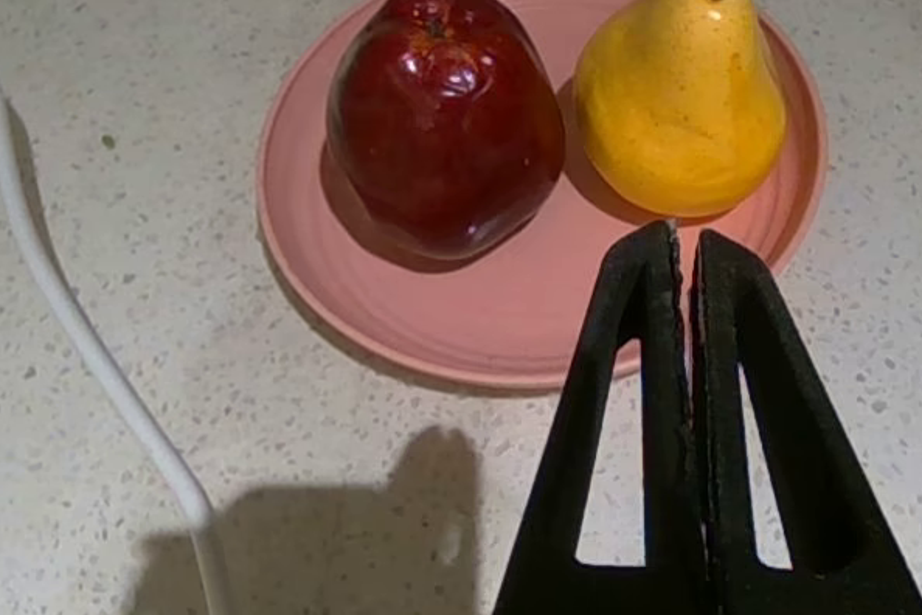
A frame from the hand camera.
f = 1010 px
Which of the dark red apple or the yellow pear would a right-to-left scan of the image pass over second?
the dark red apple
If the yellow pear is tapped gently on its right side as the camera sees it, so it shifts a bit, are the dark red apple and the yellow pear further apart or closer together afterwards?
closer together
